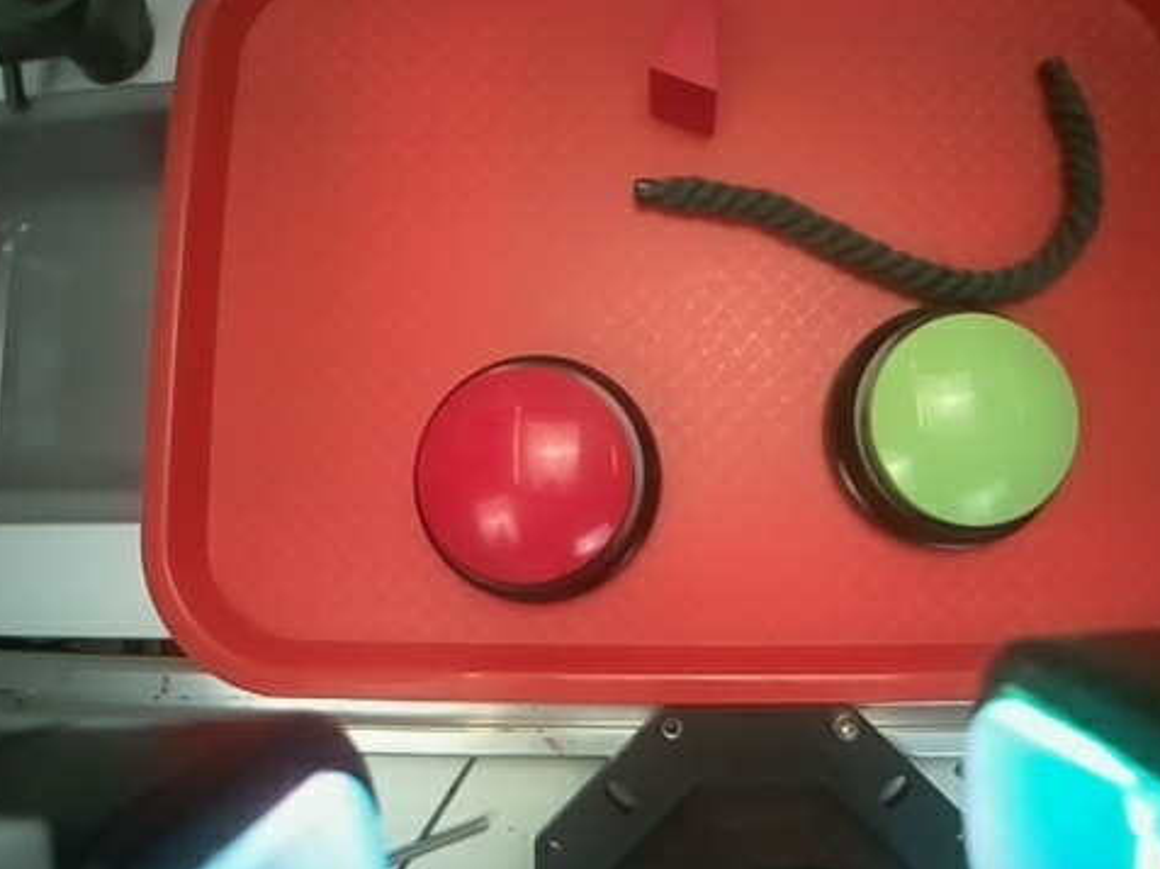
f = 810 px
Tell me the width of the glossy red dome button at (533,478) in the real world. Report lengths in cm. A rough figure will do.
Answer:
8
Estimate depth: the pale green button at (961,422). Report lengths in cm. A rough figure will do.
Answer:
26
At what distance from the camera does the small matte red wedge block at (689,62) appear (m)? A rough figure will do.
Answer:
0.28
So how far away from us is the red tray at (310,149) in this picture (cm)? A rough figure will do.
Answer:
30
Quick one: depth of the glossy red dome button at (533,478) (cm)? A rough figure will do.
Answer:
26
